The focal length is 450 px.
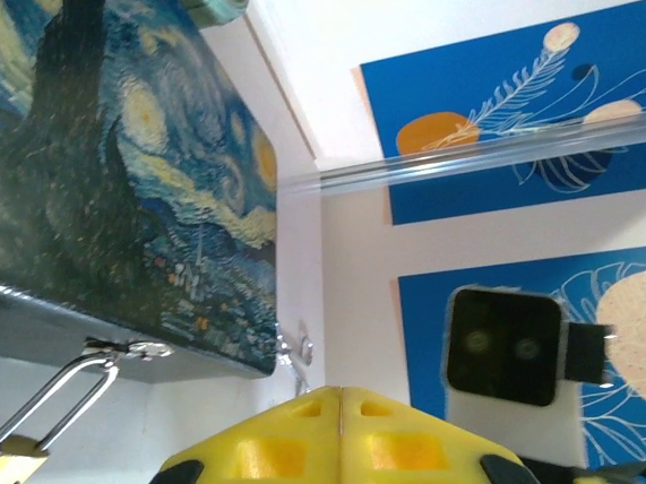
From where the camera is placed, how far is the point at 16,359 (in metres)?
0.207

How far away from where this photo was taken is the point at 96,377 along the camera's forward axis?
0.833ft

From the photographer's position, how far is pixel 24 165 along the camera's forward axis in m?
0.128

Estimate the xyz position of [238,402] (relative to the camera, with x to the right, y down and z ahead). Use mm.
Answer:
(-79, 150, 416)

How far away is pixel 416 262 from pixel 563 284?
259 mm

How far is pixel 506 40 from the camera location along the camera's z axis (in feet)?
2.222

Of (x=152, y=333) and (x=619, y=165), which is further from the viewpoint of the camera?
(x=619, y=165)

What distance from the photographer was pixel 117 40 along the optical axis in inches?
7.02

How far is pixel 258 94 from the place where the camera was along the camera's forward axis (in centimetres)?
60.4

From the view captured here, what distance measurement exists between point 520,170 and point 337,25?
47.3 centimetres

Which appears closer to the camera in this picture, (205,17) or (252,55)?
(205,17)

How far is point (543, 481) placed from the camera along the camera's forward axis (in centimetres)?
14.6

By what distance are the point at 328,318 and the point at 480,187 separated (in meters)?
0.401

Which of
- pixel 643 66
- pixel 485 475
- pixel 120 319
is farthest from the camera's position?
pixel 643 66

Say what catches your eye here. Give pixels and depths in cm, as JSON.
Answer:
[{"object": "padlock", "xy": [0, 461], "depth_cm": 17.1}, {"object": "latch", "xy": [125, 351], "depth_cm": 17.9}]

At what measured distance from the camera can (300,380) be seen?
586 millimetres

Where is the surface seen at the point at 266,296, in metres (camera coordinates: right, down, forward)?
(-0.037, 0.036, 0.292)

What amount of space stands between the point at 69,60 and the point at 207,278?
0.109 metres
